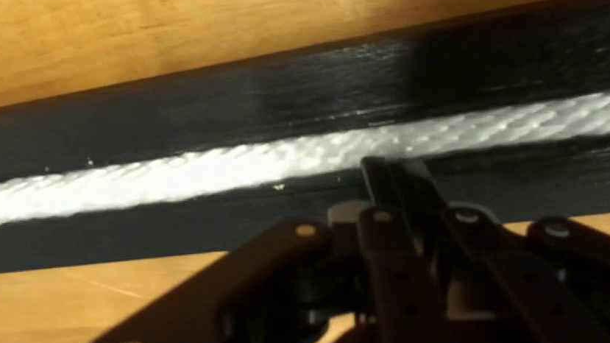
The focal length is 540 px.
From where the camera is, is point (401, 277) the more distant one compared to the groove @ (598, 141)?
No.
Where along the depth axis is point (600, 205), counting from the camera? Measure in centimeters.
Around 17.3 cm.
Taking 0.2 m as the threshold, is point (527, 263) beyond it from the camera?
No.
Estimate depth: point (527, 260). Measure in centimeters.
Around 10.4 cm.
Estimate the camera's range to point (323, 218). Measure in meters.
Around 0.189 m.
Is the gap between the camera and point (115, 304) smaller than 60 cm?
Yes.
